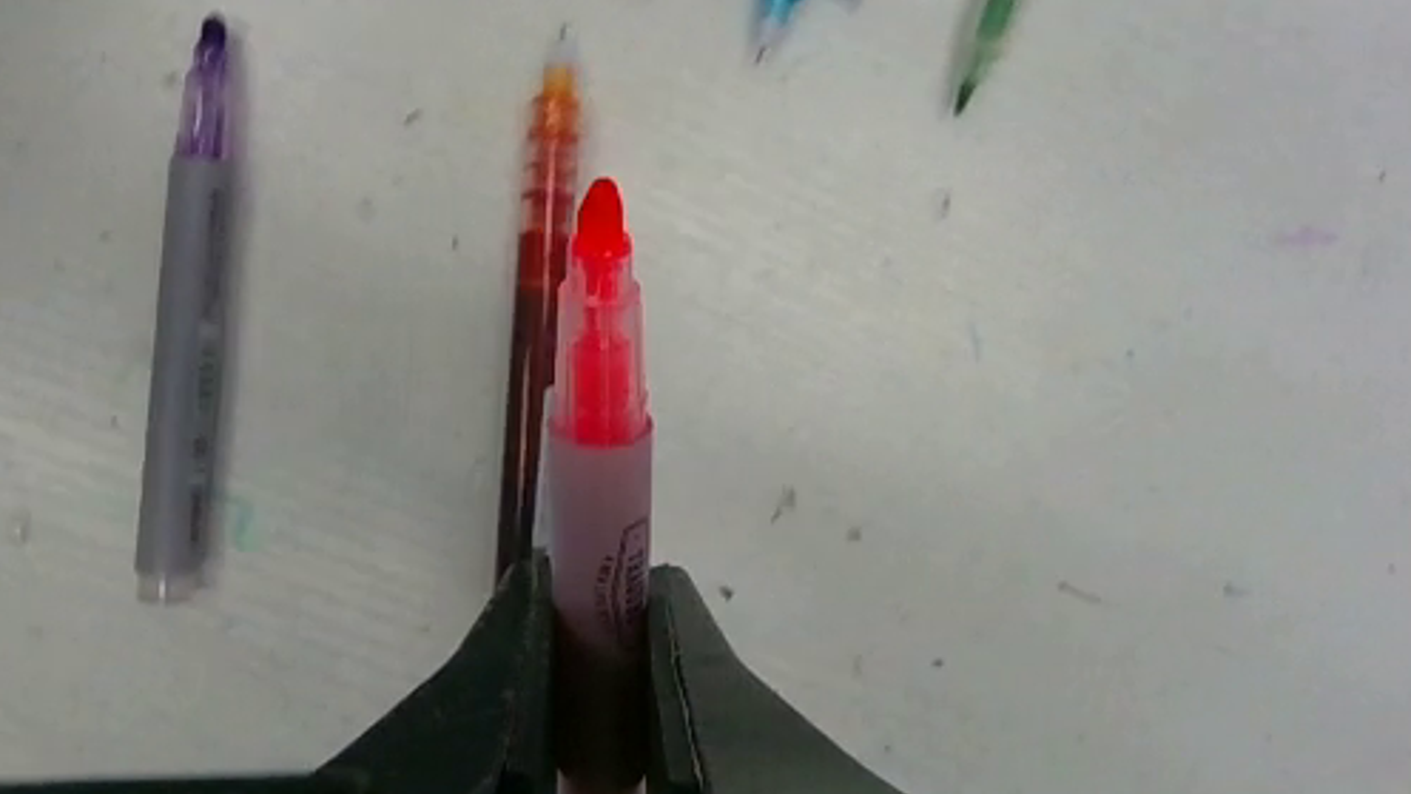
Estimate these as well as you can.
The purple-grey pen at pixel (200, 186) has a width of 12 mm.
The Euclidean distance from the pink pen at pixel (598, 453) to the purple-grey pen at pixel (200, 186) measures 108 mm.
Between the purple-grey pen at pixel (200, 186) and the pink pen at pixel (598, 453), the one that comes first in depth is the pink pen.
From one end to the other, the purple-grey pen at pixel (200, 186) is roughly 106 mm.
